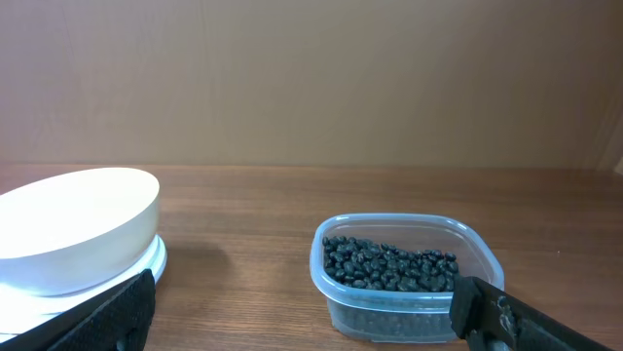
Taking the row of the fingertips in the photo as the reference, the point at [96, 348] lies below it.
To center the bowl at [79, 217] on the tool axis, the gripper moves 11 in left and 5 in down.
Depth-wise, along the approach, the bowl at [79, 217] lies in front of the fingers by 10 in.
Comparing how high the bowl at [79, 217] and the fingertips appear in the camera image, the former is higher.
